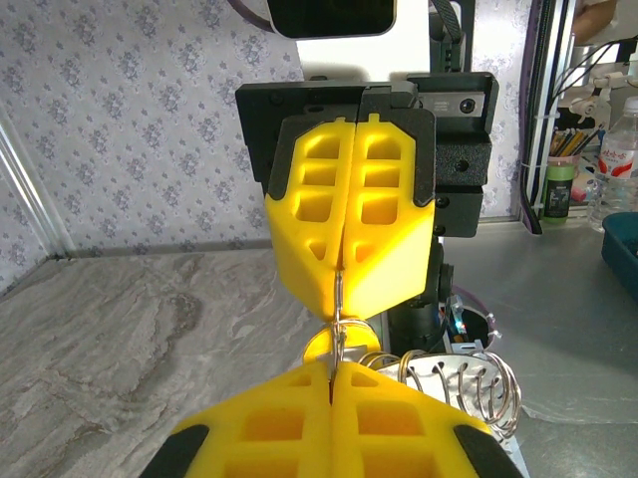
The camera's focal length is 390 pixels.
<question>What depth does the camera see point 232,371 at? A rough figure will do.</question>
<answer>52 cm</answer>
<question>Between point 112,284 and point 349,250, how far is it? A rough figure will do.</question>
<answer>75 cm</answer>
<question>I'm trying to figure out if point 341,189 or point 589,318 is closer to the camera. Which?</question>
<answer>Point 341,189</answer>
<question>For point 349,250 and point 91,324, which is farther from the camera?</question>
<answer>Point 91,324</answer>
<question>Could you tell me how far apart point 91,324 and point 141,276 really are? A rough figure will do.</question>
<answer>13 cm</answer>
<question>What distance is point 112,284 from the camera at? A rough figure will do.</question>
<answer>73 cm</answer>
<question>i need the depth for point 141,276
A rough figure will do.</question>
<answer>75 cm</answer>
